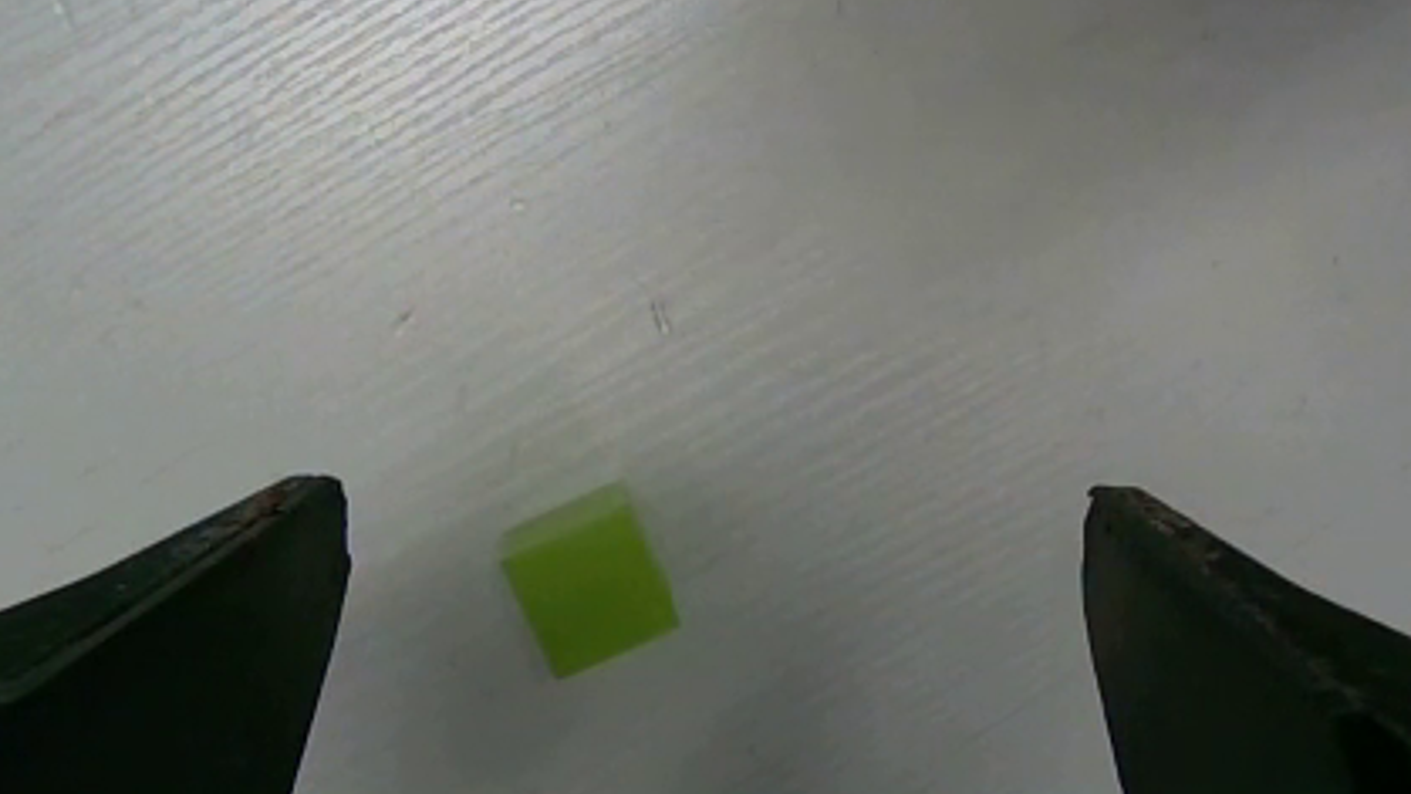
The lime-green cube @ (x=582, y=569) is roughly 2.5 centimetres across.
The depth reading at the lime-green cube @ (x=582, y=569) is 24.3 centimetres.
